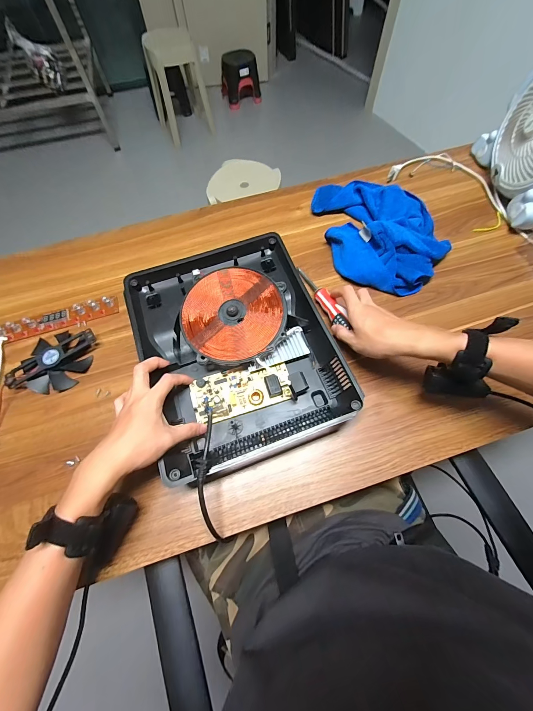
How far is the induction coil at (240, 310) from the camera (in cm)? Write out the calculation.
Edges: (179, 316), (286, 316)
Real span across the line of sight ≈ 16.1 cm
Apparent span = 286 - 179 = 107 px
Focal length ≈ 290 px
Depth = focal length · real span / apparent span = 290 · 16.1 / 107 = 43.6 cm
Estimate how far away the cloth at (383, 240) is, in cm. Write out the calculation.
Edges: (326, 241), (449, 241)
Real span across the line of sight ≈ 23.1 cm
Apparent span = 449 - 326 = 123 px
Depth = focal length · real span / apparent span = 290 · 23.1 / 123 = 54.5 cm
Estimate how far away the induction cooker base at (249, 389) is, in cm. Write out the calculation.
Edges: (208, 251), (269, 458)
Real span across the line of sight ≈ 32.9 cm
Apparent span = √((269 - 208)² + (458 - 251)²) = 216 px
Depth = focal length · real span / apparent span = 290 · 32.9 / 216 = 44.2 cm
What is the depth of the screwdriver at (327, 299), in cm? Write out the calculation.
Edges: (298, 267), (338, 325)
Real span across the line of sight ≈ 11.8 cm
Apparent span = √((338 - 298)² + (325 - 267)²) = 70 px
Depth = focal length · real span / apparent span = 290 · 11.8 / 70 = 48.9 cm
